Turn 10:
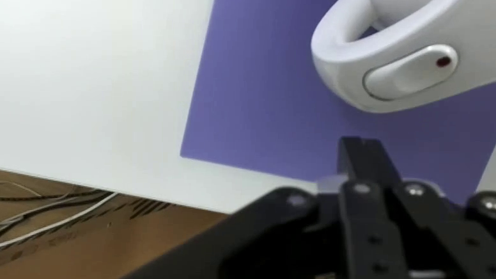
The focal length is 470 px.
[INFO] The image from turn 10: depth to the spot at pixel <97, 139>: 358 millimeters.
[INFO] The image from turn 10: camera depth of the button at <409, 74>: 182 millimeters.
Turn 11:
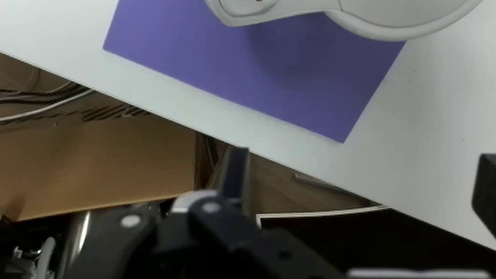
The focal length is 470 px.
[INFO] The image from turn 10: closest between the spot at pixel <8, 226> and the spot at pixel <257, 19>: The spot at pixel <257, 19>.
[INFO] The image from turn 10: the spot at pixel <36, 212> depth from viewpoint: 1173 millimeters.
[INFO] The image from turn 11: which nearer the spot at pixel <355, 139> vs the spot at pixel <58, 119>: The spot at pixel <355, 139>.
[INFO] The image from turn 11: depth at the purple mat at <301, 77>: 455 millimeters.
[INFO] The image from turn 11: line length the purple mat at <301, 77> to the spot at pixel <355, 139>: 94 millimeters.
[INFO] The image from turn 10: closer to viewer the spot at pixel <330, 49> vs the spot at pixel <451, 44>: The spot at pixel <451, 44>.
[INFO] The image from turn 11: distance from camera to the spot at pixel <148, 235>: 109 millimeters.
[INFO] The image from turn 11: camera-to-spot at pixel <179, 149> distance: 906 millimeters.
